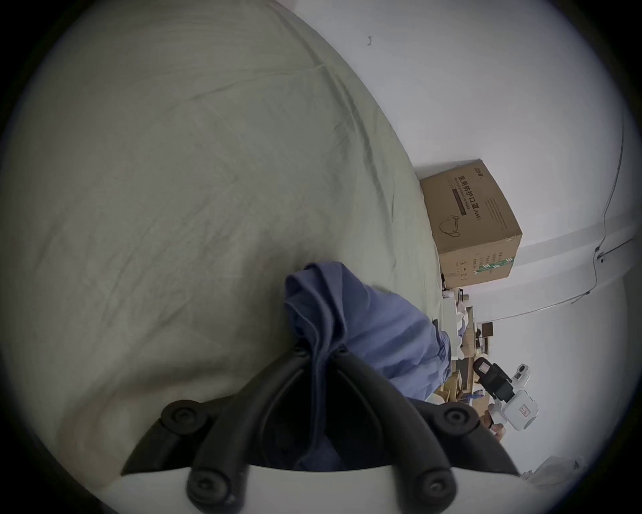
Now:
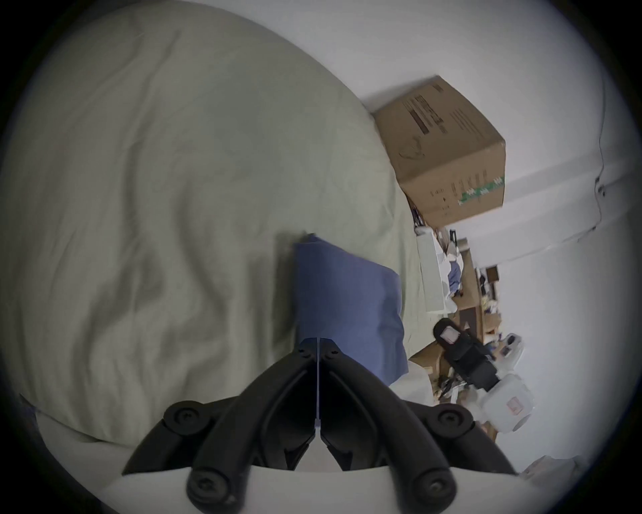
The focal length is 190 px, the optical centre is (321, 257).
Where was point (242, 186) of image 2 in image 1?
[413, 288]
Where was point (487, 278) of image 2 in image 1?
[482, 333]
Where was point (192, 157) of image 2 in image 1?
[402, 269]
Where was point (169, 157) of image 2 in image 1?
[398, 269]
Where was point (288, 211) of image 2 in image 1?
[420, 300]
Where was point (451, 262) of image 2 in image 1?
[459, 319]
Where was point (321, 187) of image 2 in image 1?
[423, 279]
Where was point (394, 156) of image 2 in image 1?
[435, 228]
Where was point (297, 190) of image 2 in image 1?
[420, 285]
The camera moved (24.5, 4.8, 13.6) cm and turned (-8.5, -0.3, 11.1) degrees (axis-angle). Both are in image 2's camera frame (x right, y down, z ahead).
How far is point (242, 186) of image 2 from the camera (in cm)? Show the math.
Match in image 1: (413, 288)
Lens distortion: too large to triangulate
Depth by eye ≈ 17.3 cm
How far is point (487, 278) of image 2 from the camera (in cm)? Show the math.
Match in image 1: (482, 333)
Lens distortion: too large to triangulate
Depth by eye ≈ 205.0 cm
